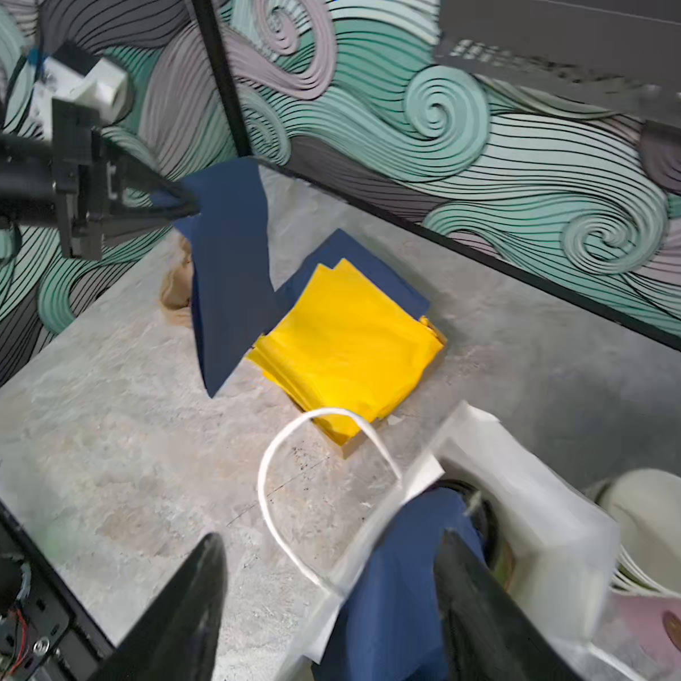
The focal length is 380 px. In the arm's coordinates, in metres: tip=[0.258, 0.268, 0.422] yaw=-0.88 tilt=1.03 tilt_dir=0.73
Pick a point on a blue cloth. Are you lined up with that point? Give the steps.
Blue cloth: at (386, 644)
Spot straight below the gripper: (343, 577)
Gap right in the picture ≈ 0.025 m
Gap up in the picture ≈ -0.034 m
Picture right, in the arm's axes = (cos(yaw), sin(yaw)) = (cos(-0.88), sin(-0.88)) = (0.637, -0.771)
Picture up, in the arm's axes = (-sin(yaw), cos(yaw)) = (0.771, 0.637)
Move = gap right × picture right + gap up × picture up = 0.025 × (0.637, -0.771) + (-0.034) × (0.771, 0.637) = (-0.010, -0.041) m
Goal = tip + move = (0.258, 0.268) + (-0.010, -0.041) = (0.248, 0.227) m
Length of the move = √((-0.010)² + (-0.041)²) = 0.042 m
Lined up (within 0.02 m)? 0.042 ≥ 0.02, so no
